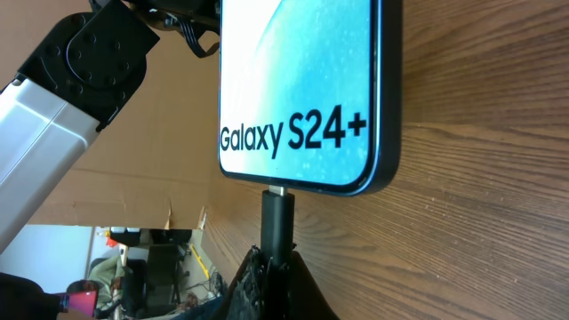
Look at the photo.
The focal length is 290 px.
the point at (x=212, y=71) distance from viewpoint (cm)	88.0
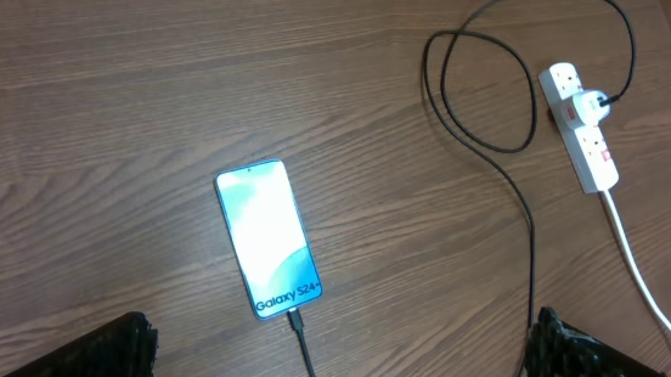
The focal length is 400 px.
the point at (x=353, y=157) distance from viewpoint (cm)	48.0
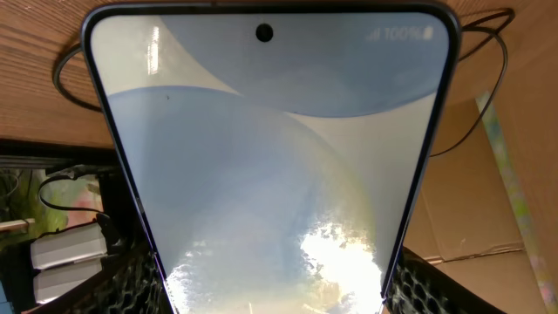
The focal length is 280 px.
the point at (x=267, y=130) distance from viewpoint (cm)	6.9
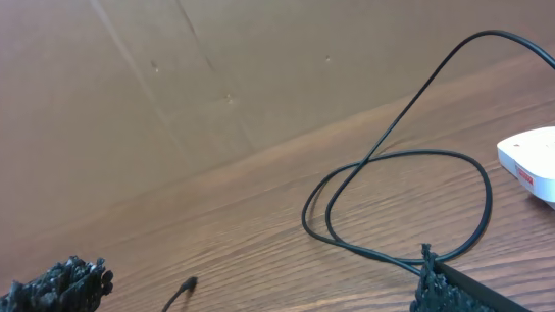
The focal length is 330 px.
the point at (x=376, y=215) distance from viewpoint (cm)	36.8
